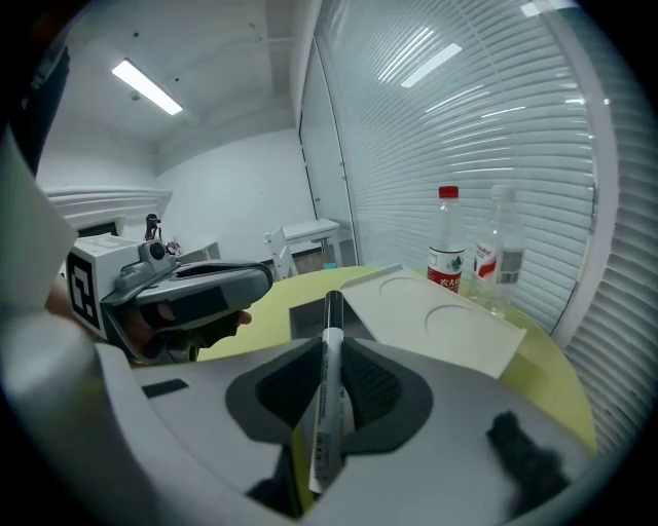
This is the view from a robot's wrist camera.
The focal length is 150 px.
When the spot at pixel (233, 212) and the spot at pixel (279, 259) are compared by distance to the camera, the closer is the spot at pixel (279, 259).
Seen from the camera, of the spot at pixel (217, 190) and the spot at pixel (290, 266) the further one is the spot at pixel (217, 190).
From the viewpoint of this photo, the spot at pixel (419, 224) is 0.512 m away.
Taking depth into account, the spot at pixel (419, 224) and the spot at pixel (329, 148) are 1.066 m apart.
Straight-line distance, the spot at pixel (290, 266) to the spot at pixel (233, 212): 2.576 m.
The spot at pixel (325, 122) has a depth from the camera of 1.014 m.
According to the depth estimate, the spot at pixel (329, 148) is 1.119 m from the camera.
